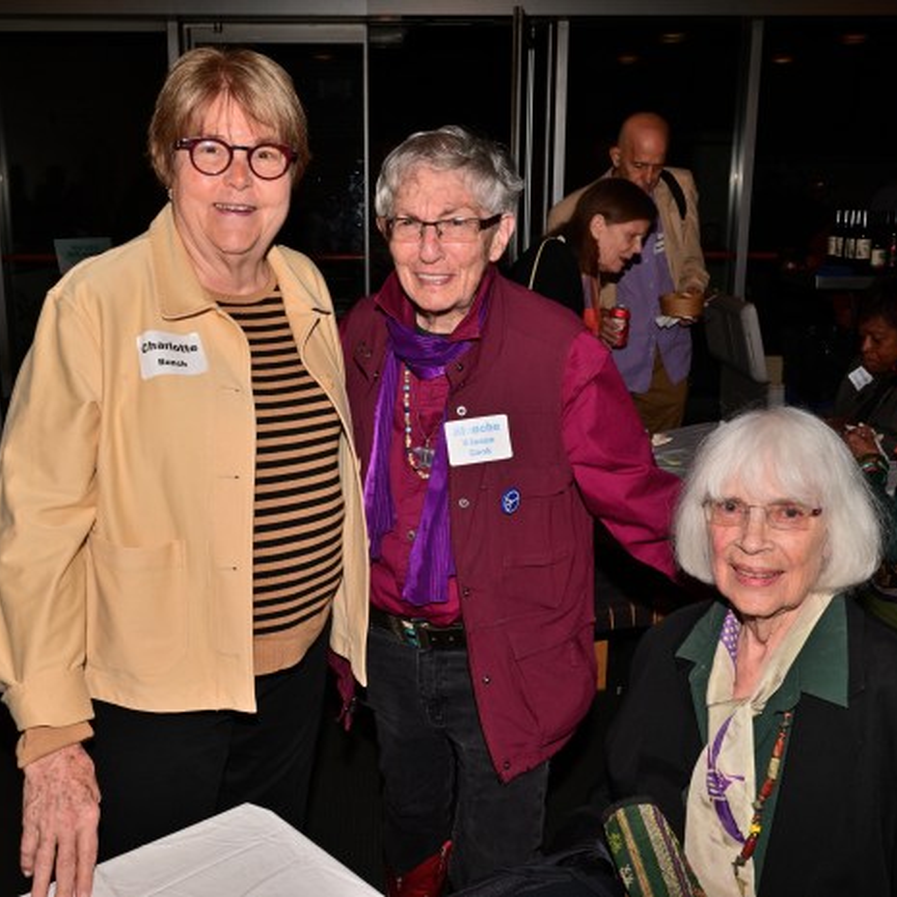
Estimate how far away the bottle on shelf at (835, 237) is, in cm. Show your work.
Endpoints: (837, 209), (833, 259)
Actual size ≈ 31.0 cm
Size in pixels = √((837 − 833)² + (259 − 209)²) = 50 px
Focal length ≈ 1050 px
Distance = focal length × actual size / size in pixels = 1050 × 31.0 / 50 = 651.0 cm
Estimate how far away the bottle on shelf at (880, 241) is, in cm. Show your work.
Endpoints: (879, 211), (880, 271)
Actual size ≈ 36.0 cm
Size in pixels = √((880 − 879)² + (271 − 211)²) = 60 px
Distance = focal length × actual size / size in pixels = 1050 × 36.0 / 60 = 630.0 cm
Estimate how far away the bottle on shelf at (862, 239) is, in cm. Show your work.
Endpoints: (863, 210), (862, 261)
Actual size ≈ 30.7 cm
Size in pixels = √((863 − 862)² + (261 − 210)²) = 51 px
Distance = focal length × actual size / size in pixels = 1050 × 30.7 / 51 = 632.1 cm
